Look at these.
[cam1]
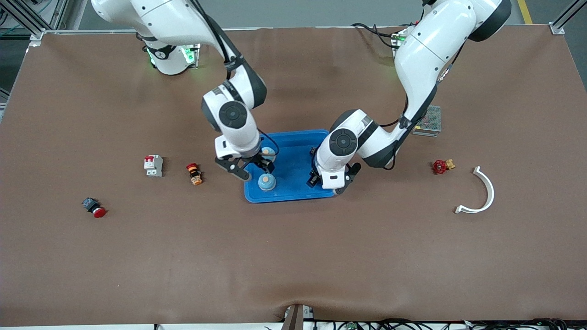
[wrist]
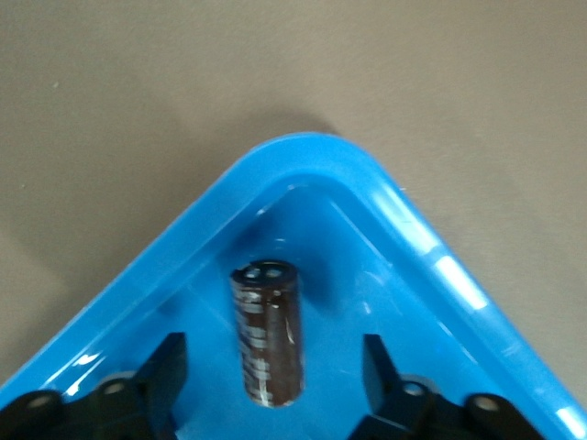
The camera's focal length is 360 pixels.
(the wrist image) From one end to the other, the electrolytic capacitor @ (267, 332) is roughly 67 mm.
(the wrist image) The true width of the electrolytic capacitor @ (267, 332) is 28 mm.
